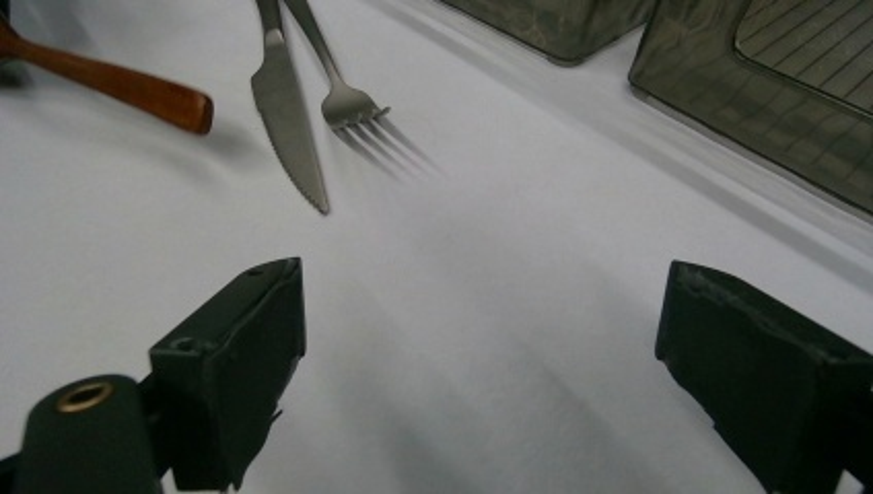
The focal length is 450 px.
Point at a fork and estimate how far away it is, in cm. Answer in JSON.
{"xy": [351, 108], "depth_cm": 19.7}
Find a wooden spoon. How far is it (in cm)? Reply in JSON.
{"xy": [180, 106], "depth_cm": 18.3}
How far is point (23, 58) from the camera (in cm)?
21.9
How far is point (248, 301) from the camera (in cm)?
6.9
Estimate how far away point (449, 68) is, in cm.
21.7
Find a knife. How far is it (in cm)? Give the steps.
Position in the image: (274, 79)
Edges: (263, 114), (303, 104)
Apparent span = sqrt((303 - 263)^2 + (114 - 104)^2) = 41 px
Physical span: about 1.8 cm
Distance from the camera = focal length * physical span / apparent span = 450 * 1.8 / 41 = 19.8 cm
